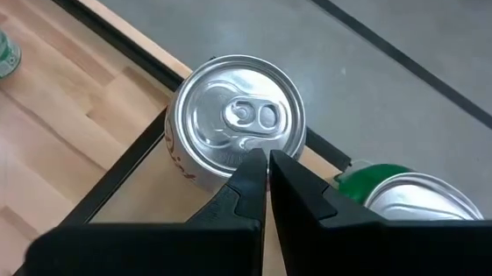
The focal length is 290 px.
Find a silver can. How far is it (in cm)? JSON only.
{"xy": [414, 196], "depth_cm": 11.5}
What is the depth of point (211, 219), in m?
0.059
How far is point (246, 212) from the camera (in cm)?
6.2
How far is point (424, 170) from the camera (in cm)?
132.1
